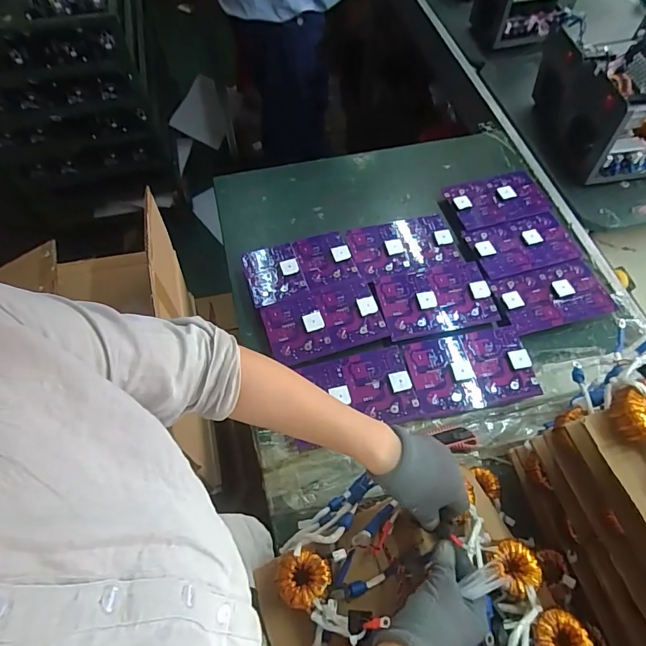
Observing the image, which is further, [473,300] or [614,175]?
[614,175]

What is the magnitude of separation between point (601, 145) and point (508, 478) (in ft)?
2.288

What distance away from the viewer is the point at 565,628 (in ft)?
1.528

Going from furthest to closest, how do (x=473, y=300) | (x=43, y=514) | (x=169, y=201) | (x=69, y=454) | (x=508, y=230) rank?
(x=169, y=201), (x=508, y=230), (x=473, y=300), (x=69, y=454), (x=43, y=514)

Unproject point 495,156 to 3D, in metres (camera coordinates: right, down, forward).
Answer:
(0.393, -0.380, 0.992)

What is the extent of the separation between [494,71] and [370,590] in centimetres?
127.4

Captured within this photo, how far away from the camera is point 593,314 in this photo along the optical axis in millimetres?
755

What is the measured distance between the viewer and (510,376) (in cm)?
71.1

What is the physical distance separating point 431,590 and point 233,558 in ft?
0.628

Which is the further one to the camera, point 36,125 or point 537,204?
point 36,125

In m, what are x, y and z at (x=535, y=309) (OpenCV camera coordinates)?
(0.376, -0.024, 0.768)

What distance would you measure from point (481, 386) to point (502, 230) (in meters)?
0.343

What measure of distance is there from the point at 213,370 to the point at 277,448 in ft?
0.980

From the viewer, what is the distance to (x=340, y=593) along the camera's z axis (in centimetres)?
49.2

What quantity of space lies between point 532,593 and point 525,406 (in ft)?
0.988

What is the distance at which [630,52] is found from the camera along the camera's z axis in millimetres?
992

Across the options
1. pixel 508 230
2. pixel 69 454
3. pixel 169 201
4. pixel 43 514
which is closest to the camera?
pixel 43 514

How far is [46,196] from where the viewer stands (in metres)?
1.605

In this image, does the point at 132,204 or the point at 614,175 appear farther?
the point at 132,204

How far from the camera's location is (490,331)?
0.746 m

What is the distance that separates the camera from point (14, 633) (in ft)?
0.648

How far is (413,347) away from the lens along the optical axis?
0.729 m

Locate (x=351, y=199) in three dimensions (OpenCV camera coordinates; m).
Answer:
(0.062, -0.269, 0.946)
